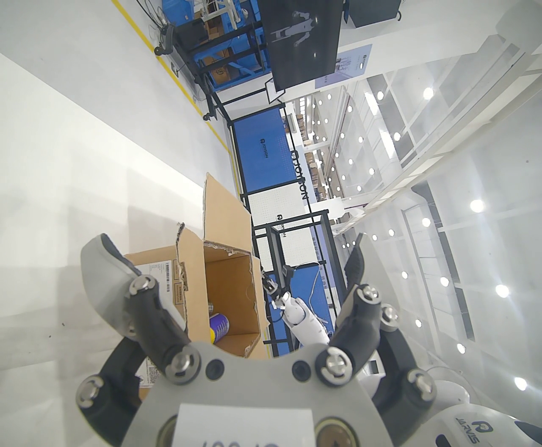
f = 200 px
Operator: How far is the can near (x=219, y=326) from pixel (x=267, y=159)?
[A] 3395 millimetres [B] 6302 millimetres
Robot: A
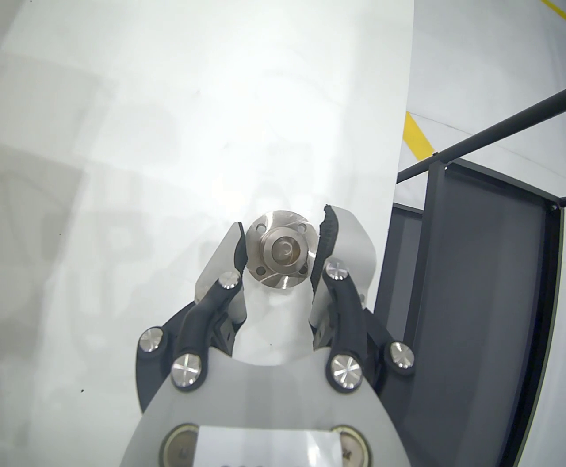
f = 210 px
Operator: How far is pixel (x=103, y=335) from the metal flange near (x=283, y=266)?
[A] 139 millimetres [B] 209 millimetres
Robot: A
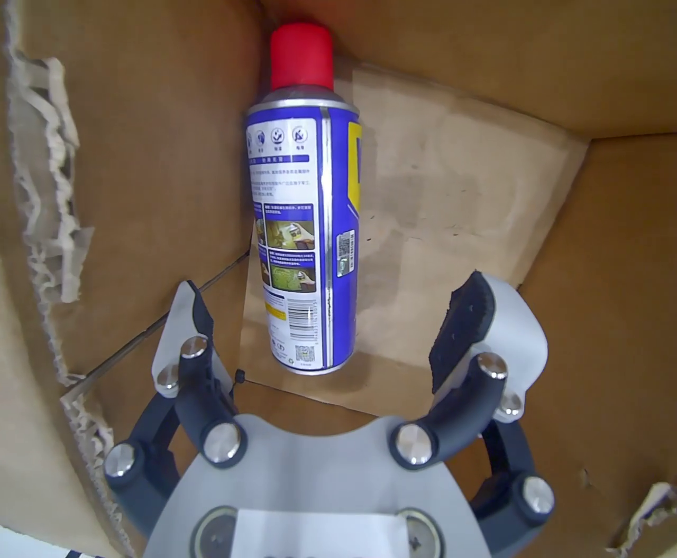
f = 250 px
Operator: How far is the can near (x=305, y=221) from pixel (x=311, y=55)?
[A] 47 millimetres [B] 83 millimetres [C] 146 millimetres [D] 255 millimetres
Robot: B
